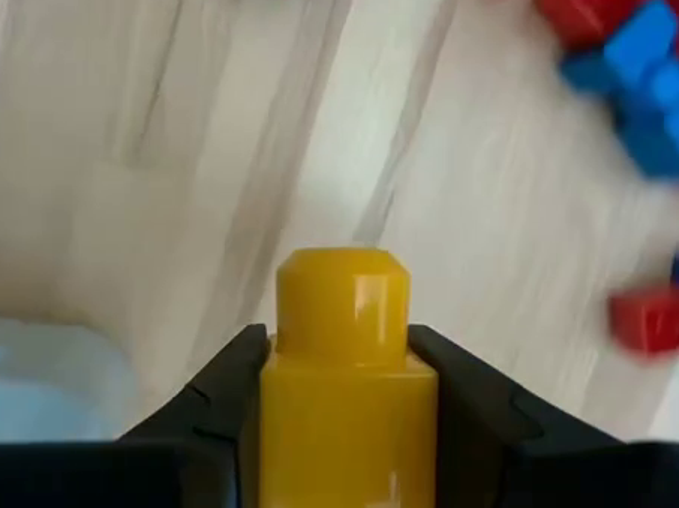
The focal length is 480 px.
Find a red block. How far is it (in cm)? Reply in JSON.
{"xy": [654, 313], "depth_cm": 24.1}
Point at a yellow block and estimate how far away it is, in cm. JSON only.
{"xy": [349, 388], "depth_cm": 7.8}
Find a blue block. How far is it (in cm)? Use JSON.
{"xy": [603, 72], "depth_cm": 21.7}
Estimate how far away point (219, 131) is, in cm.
22.5
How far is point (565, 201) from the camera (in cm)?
25.0
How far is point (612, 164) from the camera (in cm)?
24.9
